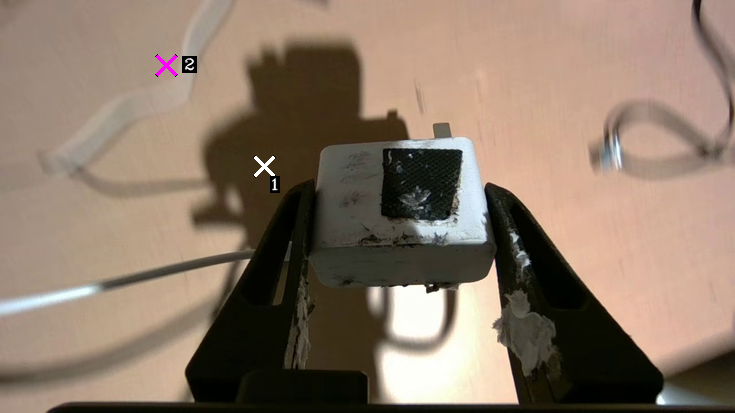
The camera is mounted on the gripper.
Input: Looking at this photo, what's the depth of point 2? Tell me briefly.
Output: Relative to the camera, point 2 sits at a depth of 263 mm.
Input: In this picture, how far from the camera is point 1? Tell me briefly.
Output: The camera is separated from point 1 by 260 mm.
